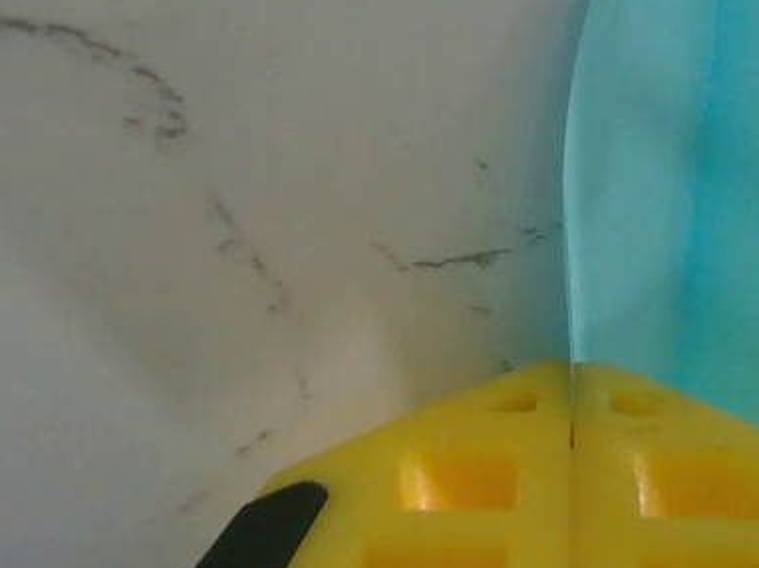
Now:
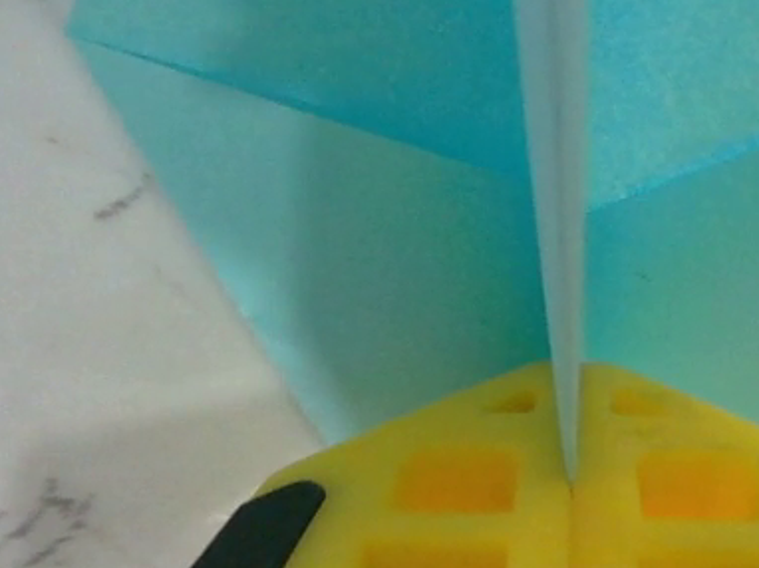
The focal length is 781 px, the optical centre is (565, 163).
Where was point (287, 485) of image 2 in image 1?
on the gripper
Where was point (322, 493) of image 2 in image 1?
on the gripper
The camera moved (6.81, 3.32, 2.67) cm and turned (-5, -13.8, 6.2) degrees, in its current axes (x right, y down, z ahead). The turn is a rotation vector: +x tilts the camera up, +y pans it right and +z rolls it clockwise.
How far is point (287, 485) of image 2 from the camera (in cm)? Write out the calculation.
Match in image 1: it moves with the camera, so can't triangulate
Depth by eye: about 6.3 cm
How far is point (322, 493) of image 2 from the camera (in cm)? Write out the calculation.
Match in image 1: it moves with the camera, so can't triangulate
Depth by eye: about 6.2 cm
